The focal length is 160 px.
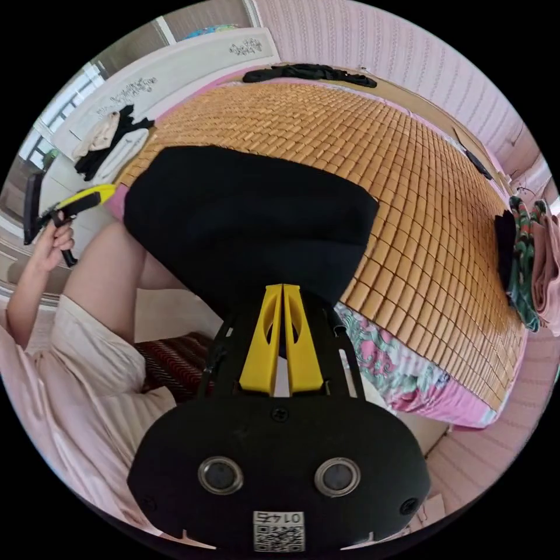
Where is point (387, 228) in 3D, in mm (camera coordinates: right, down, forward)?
(161, -86, 210)

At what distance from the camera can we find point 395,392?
176mm

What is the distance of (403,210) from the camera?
0.215 meters

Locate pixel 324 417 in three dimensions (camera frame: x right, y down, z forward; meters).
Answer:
(0.014, 0.043, 0.041)

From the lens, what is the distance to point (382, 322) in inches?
7.30

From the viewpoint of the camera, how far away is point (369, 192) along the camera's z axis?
228 mm

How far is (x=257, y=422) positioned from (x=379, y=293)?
0.208 m

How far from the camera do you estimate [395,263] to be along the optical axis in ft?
0.649

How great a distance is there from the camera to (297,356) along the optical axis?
0.223 feet

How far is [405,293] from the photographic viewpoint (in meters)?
0.189

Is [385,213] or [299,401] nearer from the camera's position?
[299,401]

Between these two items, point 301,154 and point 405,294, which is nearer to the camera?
point 405,294

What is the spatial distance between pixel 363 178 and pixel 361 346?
0.276 m

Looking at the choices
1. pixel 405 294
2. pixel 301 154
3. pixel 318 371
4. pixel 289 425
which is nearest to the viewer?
pixel 289 425

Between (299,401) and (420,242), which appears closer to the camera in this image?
(299,401)

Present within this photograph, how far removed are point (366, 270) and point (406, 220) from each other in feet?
0.421

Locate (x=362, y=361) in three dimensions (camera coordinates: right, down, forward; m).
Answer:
(0.106, 0.100, 0.186)

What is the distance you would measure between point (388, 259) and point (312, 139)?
0.301 m

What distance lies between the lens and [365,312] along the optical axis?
19.0 centimetres

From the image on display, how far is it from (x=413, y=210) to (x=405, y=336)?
0.696 ft

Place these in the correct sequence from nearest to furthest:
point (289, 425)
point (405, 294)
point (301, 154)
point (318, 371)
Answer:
1. point (289, 425)
2. point (318, 371)
3. point (405, 294)
4. point (301, 154)

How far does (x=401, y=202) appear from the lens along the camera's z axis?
0.218 meters

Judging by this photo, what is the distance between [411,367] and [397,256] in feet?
0.535
